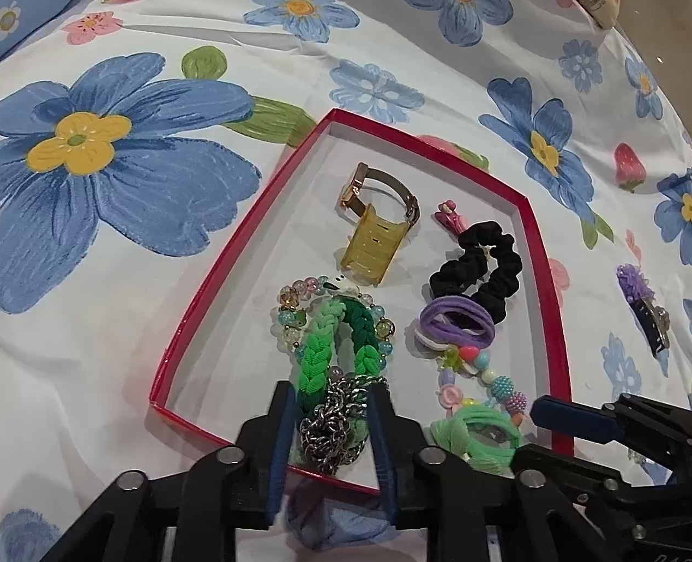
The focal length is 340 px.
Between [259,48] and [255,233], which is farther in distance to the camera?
[259,48]

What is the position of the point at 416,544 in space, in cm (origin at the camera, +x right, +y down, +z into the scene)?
(3.3, 11.4, 11.1)

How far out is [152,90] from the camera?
219 mm

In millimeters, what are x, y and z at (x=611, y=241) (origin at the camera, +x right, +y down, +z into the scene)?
(442, -75, 430)

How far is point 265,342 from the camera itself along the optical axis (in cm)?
15.7

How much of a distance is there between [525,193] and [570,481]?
0.33 metres

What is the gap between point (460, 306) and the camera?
178 millimetres

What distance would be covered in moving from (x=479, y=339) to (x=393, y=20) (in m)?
0.43

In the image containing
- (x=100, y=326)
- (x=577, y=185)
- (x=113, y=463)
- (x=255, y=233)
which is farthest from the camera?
(x=577, y=185)

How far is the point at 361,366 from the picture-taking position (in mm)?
151

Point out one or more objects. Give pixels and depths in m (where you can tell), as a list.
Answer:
- silver chain (332, 428)
- flower sheet (73, 330): 0.112 m
- green braided band (341, 352)
- red box (237, 254): 0.165 m

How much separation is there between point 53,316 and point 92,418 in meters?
0.05

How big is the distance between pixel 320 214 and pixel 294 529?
184 mm

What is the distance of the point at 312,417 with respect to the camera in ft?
0.42

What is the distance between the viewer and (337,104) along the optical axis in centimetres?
32.2

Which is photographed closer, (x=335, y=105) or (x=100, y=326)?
(x=100, y=326)

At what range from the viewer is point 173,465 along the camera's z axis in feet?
0.35

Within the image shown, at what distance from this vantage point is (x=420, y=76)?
0.38m
